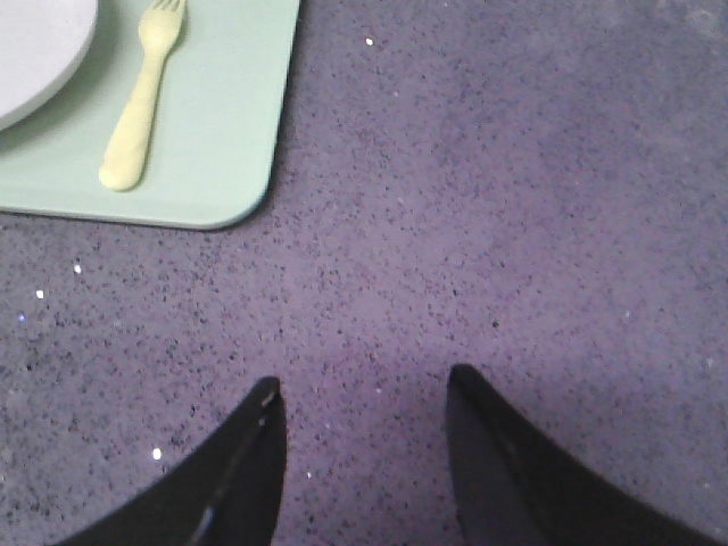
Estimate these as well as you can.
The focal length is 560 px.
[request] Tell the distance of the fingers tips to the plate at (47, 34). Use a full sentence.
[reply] The plate at (47, 34) is located 14.4 inches from the end effector's fingertips.
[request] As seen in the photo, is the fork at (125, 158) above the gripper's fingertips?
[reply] Yes.
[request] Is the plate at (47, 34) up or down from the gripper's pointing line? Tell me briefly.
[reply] Move the gripper up.
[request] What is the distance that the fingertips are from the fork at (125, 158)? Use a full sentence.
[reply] From the fingertips, the distance to the fork at (125, 158) comes to 10.3 inches.
